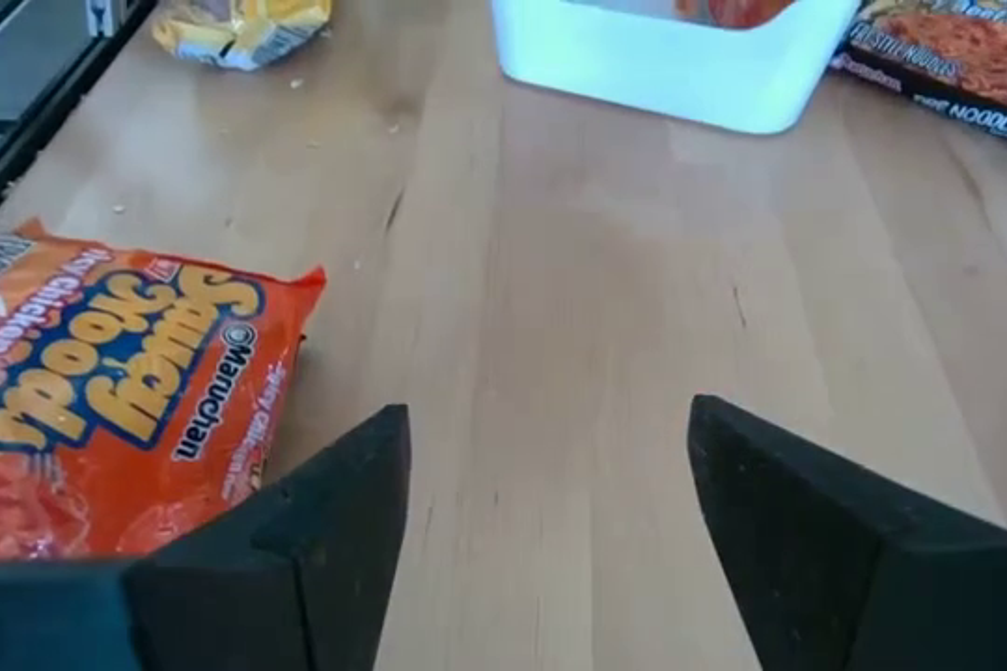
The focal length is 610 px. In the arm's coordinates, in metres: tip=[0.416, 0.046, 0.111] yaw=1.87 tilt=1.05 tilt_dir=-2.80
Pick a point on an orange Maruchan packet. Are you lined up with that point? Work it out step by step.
Orange Maruchan packet: at (88, 375)
Spot straight below the gripper: (540, 611)
Offset right in the picture ≈ -0.128 m
Offset up in the picture ≈ 0.045 m
Picture right, in the arm's axes = (cos(yaw), sin(yaw)) = (cos(1.87), sin(1.87)) = (-0.295, 0.956)
Picture up, in the arm's axes = (-sin(yaw), cos(yaw)) = (-0.956, -0.295)
Move = offset right · picture right + offset up · picture up = -0.128 · (-0.295, 0.956) + 0.045 · (-0.956, -0.295) = (-0.005, -0.136) m
Goal = tip + move = (0.416, 0.046) + (-0.005, -0.136) = (0.411, -0.090) m
Distance to move = √((-0.005)² + (-0.136)²) = 0.136 m
Lined up (within 0.02 m)? 0.136 ≥ 0.02, so no
